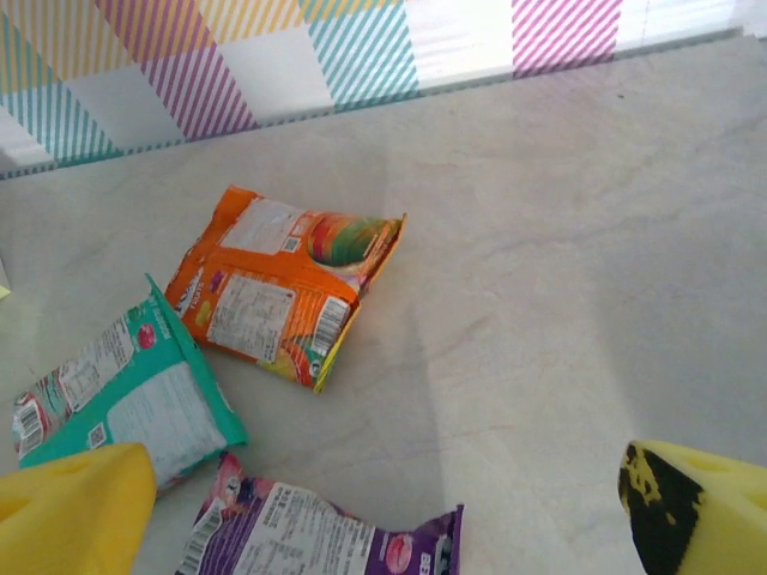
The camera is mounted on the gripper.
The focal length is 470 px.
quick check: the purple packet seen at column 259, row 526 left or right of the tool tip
left

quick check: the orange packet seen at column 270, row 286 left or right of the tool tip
left

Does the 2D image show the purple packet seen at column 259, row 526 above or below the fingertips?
below

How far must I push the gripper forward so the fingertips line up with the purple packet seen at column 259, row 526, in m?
0.08

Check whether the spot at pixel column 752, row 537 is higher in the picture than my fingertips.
no

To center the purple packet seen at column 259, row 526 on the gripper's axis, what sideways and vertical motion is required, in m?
left: 0.06 and down: 0.13

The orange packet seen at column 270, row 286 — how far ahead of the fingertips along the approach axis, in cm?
21

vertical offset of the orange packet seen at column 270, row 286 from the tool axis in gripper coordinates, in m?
down: 0.06

